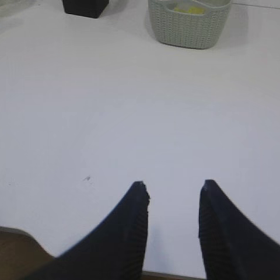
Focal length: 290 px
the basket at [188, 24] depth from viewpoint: 505 mm.
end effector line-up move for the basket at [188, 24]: 37 mm right; 31 mm up.
